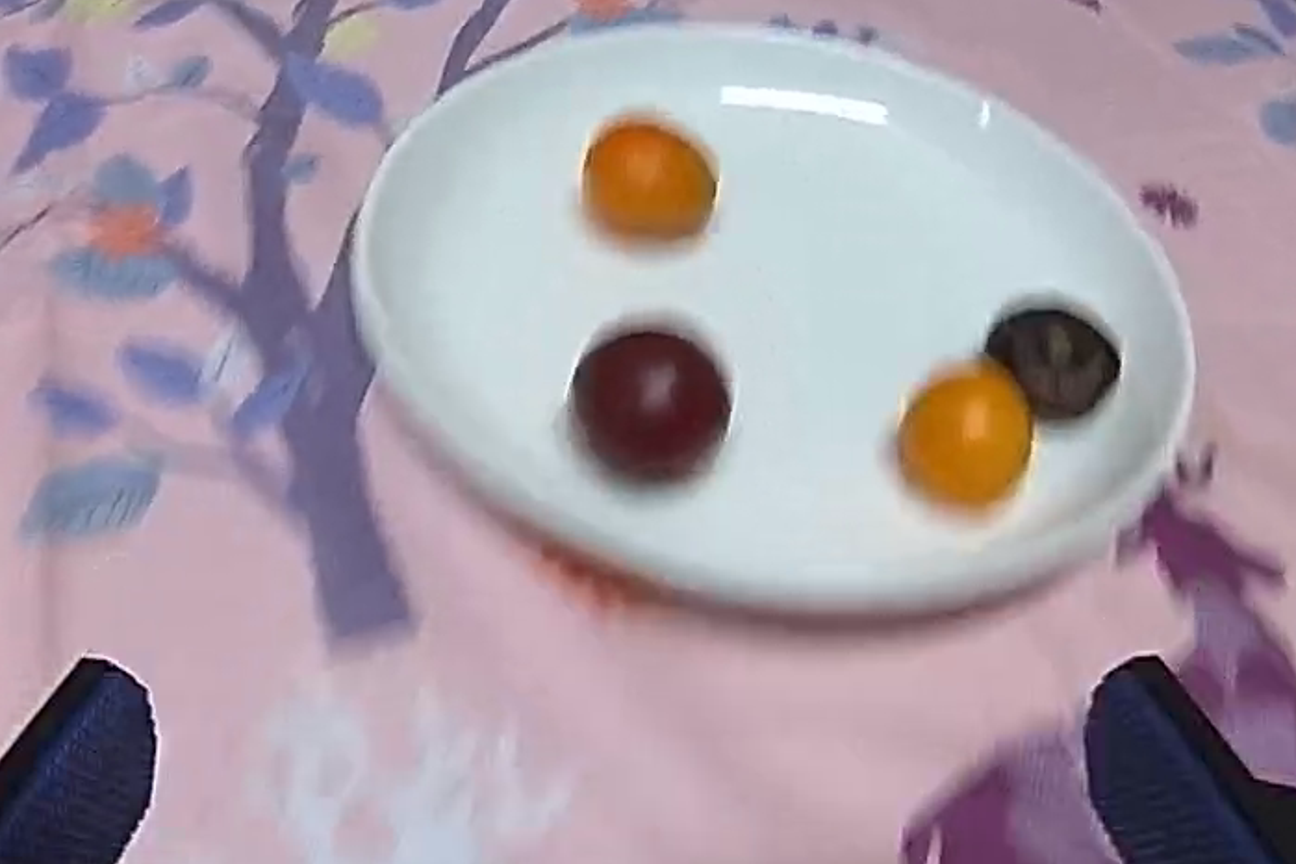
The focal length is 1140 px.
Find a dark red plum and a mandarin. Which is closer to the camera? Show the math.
Dark red plum: at (651, 399), depth ≈ 27.9 cm
Mandarin: at (651, 177), depth ≈ 35.0 cm
Depths: 27.9 < 35.0
Answer: dark red plum
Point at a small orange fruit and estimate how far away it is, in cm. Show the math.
Pixel: (966, 436)
Opposite edges: (915, 493), (1019, 389)
Span in pixels = sqrt((1019 - 915)^2 + (493 - 389)^2) = 147 px
Actual span ≈ 3.9 cm
Depth = focal length * actual span / span in pixels = 1140 * 3.9 / 147 = 30.2 cm
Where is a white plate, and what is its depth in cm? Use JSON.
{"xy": [874, 232], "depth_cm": 38.6}
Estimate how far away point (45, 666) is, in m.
0.24
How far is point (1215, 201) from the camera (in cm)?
43.0
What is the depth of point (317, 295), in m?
0.34
